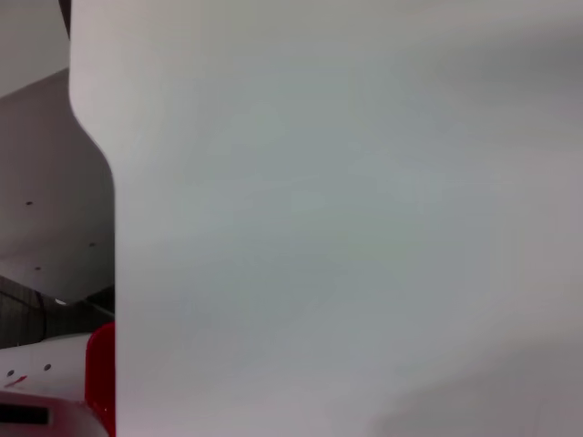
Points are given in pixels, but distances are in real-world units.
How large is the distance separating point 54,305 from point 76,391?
0.401m

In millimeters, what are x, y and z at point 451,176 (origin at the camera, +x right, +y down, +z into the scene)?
(64, -18, 231)

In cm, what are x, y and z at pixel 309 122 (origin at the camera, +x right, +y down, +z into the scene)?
(0.5, -4.5, 25.3)

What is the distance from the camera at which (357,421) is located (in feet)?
0.673

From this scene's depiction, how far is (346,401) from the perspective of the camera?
0.683ft

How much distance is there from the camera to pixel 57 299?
3.419 feet

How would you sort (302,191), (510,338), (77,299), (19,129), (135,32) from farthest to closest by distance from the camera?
(77,299), (19,129), (135,32), (302,191), (510,338)

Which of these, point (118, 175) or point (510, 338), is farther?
point (118, 175)

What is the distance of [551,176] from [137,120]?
190mm

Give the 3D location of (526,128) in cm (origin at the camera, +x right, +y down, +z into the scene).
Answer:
(9.5, -3.8, 23.3)

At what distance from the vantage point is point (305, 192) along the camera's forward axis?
24.2 centimetres

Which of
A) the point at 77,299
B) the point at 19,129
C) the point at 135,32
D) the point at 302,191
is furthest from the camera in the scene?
the point at 77,299

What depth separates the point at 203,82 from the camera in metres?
0.273

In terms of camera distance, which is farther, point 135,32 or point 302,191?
point 135,32

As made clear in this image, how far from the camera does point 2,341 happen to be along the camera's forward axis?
114.0 cm

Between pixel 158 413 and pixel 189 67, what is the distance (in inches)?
6.46

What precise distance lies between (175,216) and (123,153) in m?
0.046

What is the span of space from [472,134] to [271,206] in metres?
0.091

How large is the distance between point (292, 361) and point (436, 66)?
0.145 m

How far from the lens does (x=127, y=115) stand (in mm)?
276

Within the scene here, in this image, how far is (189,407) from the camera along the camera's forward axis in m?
0.219

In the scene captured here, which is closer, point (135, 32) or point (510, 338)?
point (510, 338)

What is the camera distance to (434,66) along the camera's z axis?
0.251m
